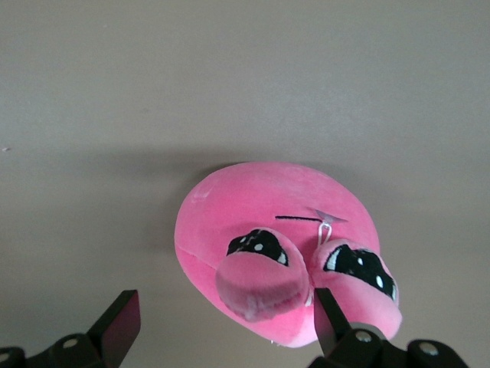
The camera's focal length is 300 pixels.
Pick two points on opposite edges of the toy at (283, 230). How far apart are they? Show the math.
Actual span ~ 14.9 cm
Opposite edges: (277, 162), (294, 347)
Span in the image = sqrt((294 - 277)**2 + (347 - 162)**2) = 186 px
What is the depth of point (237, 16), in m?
0.303
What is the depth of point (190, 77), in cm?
31.4
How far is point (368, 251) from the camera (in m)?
0.187
